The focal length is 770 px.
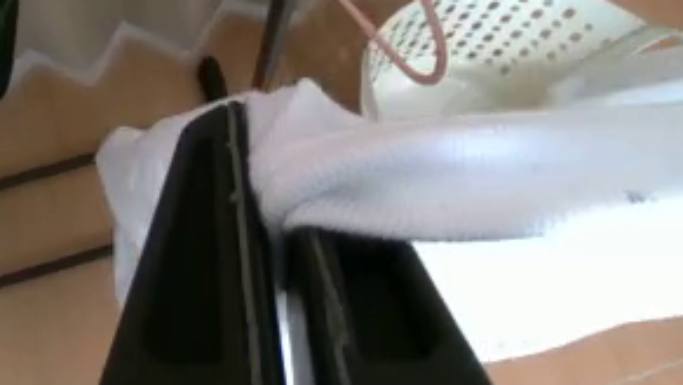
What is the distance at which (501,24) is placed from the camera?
130.1 cm

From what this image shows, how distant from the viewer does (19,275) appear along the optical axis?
1.229 m

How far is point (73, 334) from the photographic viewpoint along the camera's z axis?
124.8 cm

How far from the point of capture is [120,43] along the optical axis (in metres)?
1.371

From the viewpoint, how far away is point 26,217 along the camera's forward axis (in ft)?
4.144

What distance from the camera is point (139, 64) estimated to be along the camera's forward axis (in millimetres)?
1386

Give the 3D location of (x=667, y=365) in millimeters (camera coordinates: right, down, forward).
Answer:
(544, 293, 1447)

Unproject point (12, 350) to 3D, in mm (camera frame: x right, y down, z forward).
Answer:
(-548, 267, 1225)

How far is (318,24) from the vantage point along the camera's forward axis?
1.480m

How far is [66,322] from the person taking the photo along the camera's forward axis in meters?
1.249

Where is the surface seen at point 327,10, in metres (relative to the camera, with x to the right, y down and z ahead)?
(-0.032, -0.351, 1.488)

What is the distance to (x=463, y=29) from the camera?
1320 millimetres
